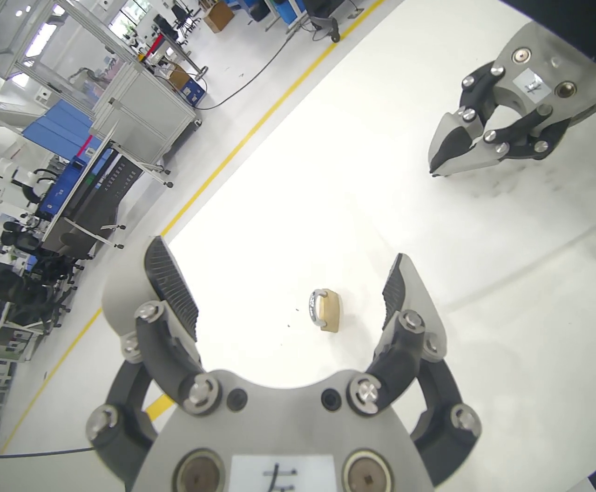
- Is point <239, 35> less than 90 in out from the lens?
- No
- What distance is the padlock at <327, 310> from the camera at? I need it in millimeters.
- 245 mm
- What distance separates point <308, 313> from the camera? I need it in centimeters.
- 28.4 cm
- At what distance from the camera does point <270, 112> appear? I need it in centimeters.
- 189.3 cm
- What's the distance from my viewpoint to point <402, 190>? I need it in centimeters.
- 27.3 cm
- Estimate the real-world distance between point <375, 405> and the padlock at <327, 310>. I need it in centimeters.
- 19.1 cm
